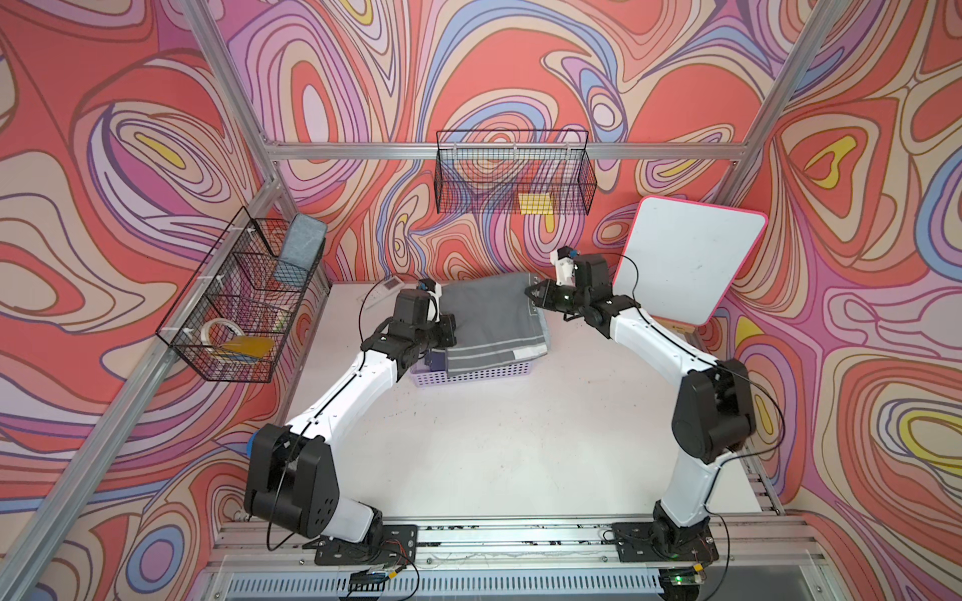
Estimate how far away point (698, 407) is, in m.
0.489
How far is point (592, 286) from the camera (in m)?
0.710
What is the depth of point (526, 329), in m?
0.915
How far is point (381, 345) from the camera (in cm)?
61.1
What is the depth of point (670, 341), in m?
0.569
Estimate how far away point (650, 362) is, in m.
0.598
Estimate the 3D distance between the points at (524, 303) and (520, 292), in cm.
2.9
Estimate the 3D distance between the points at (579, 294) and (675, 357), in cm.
25.6
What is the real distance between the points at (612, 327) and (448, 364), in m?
0.386
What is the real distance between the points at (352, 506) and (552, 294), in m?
0.549
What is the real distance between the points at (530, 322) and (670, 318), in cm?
44.2
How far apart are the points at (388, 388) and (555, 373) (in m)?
0.541
